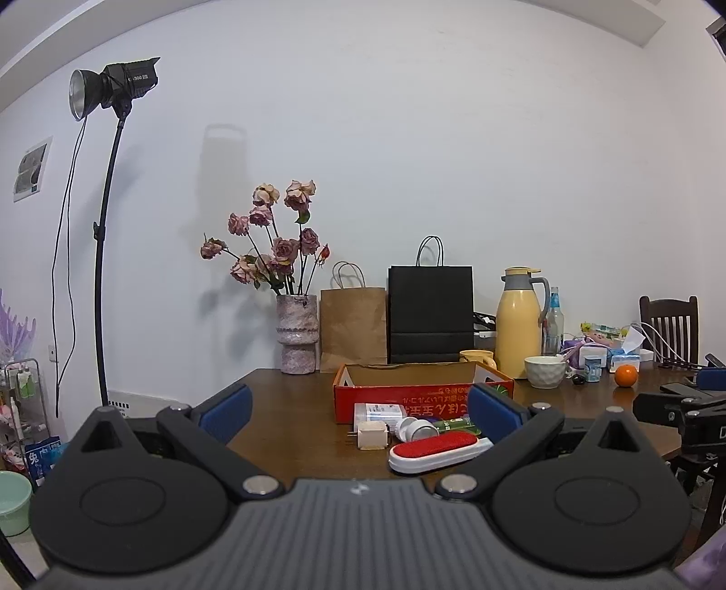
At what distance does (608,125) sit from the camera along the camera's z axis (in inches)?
42.81

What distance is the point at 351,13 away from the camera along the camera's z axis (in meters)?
1.111

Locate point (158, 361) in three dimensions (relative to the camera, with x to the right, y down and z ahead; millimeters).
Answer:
(-773, 225, 1112)

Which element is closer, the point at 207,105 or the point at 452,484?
the point at 452,484

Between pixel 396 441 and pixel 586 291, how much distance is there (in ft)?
3.374

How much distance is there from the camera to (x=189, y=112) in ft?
3.667

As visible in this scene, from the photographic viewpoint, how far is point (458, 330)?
0.977 metres

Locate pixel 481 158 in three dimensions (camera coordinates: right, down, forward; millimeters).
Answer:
(436, -521, 1094)

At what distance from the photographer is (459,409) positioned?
0.567 m

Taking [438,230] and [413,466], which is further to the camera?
[438,230]

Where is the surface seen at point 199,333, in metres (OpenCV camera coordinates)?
(-0.577, 0.112, 1.111)

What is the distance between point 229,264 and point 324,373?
19.63 inches

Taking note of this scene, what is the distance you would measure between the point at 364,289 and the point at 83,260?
4.108 feet

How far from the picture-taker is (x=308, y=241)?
912mm

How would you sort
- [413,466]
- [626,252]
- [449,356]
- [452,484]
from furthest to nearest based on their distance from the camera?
1. [626,252]
2. [449,356]
3. [413,466]
4. [452,484]

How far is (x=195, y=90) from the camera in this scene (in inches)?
44.01

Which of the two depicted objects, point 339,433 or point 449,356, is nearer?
point 339,433

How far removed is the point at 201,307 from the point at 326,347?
47.9cm

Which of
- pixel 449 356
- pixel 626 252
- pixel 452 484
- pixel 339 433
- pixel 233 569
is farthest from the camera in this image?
pixel 626 252

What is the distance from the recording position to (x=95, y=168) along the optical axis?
3.683ft

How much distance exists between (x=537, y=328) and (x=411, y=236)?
50.0 centimetres

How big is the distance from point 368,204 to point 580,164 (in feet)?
2.970

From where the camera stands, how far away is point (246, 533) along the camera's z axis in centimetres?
4.4
